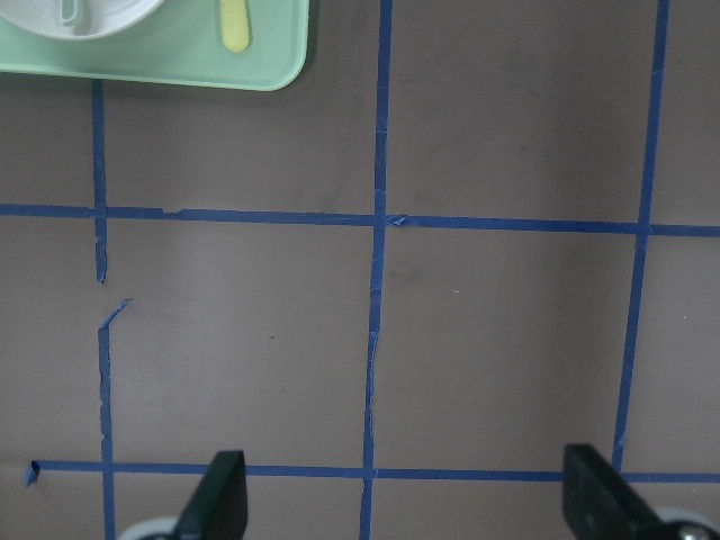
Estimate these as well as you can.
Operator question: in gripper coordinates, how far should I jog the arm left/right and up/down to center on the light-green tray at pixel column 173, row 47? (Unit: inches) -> It's 6.8in to the left and 8.5in up.
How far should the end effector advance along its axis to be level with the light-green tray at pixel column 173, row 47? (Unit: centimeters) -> 30.1cm along the approach axis.
